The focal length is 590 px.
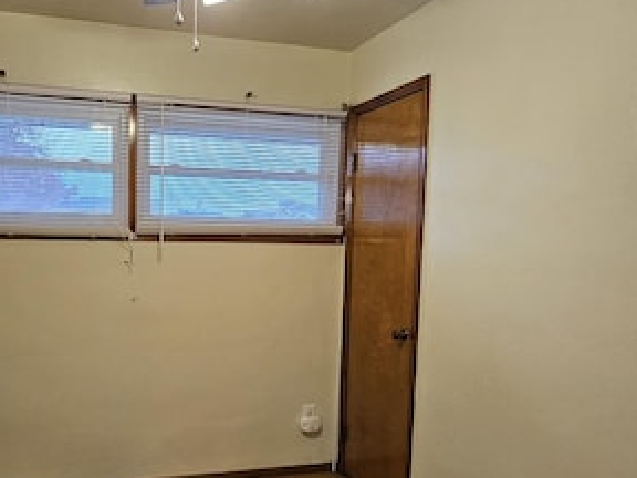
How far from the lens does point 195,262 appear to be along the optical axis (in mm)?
3000

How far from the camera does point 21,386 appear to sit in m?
2.65

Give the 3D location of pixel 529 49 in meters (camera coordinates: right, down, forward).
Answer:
(0.69, -0.63, 2.22)

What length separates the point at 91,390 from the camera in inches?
110

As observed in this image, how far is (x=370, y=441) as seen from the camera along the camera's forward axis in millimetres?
3050

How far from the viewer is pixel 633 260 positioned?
5.97ft

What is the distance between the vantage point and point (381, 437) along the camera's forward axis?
2956mm

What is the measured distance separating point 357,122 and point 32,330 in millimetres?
2003

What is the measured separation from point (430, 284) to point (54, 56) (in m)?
2.03

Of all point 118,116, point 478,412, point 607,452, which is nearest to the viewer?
point 607,452

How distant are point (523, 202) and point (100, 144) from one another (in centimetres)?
190

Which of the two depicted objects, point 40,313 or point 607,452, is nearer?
point 607,452

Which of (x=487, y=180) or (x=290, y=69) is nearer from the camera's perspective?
(x=487, y=180)

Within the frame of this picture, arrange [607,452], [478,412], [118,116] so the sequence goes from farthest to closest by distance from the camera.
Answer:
[118,116], [478,412], [607,452]

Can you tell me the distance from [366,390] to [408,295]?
2.09 ft

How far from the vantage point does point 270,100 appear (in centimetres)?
318

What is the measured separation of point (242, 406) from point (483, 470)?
1324 millimetres

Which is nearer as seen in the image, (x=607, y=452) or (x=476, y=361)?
(x=607, y=452)

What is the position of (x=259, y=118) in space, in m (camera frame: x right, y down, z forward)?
(-0.33, -0.62, 3.14)

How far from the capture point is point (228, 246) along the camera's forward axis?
308cm

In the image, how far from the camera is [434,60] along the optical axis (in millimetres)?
2704

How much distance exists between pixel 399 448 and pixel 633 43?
1.86m

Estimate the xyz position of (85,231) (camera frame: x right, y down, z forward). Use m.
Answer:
(-1.15, -0.04, 2.75)
